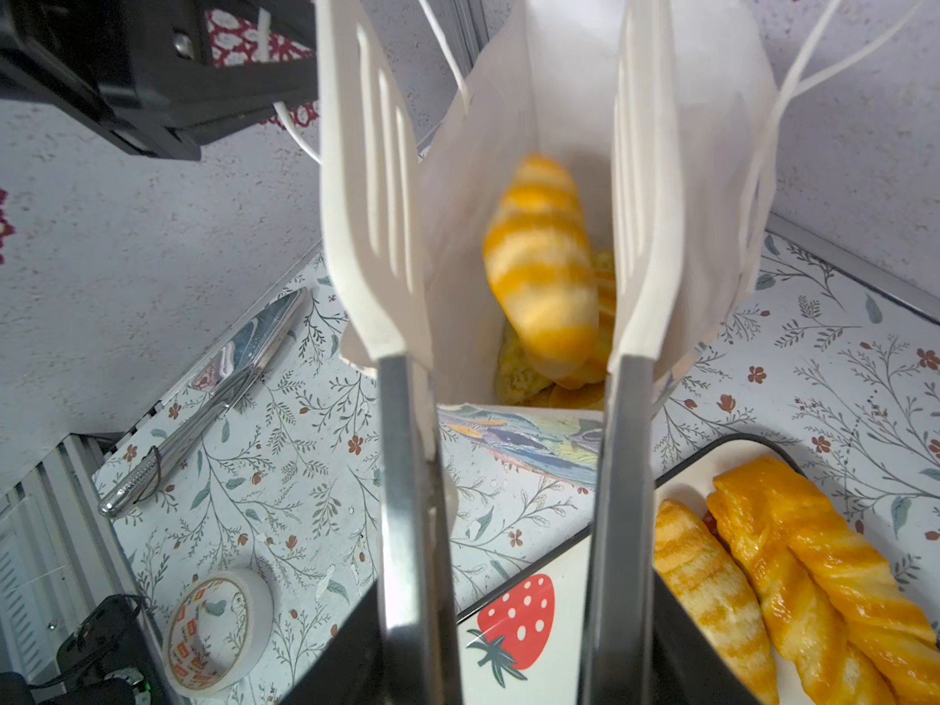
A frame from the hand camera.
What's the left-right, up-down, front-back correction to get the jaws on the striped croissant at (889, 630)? 9.9 inches to the right / 7.6 inches down / 3.9 inches forward.
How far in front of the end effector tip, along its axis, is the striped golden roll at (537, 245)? 4.5 inches.
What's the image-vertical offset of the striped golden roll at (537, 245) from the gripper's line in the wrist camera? 1.8 inches up.
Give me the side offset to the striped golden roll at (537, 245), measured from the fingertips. 0.3 inches to the right.
